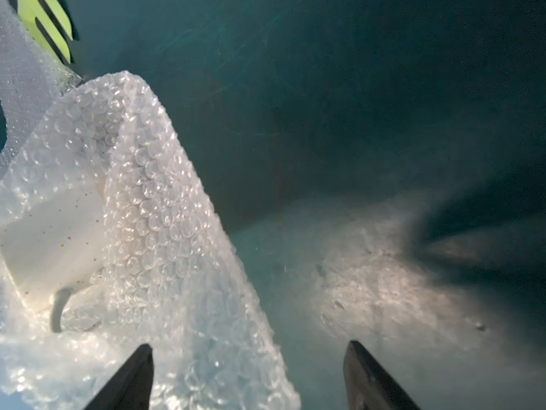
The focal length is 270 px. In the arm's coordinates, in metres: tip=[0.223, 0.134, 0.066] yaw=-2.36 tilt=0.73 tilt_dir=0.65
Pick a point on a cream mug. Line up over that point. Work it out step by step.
Cream mug: at (53, 239)
Where the gripper would land: (325, 286)
Error right in the image ≈ -0.141 m
Error up in the image ≈ 0.006 m
Image right, in the arm's axes = (cos(yaw), sin(yaw)) = (cos(-2.36), sin(-2.36)) = (-0.710, -0.704)
Image up, in the arm's axes = (-sin(yaw), cos(yaw)) = (0.704, -0.710)
Move = error right × image right + error up × image up = -0.141 × (-0.710, -0.704) + 0.006 × (0.704, -0.710) = (0.104, 0.095) m
New position = tip + move = (0.223, 0.134) + (0.104, 0.095) = (0.327, 0.229) m
Distance to move = √(0.104² + 0.095²) = 0.141 m
Lined up already (within 0.02 m)? 0.141 ≥ 0.02, so no
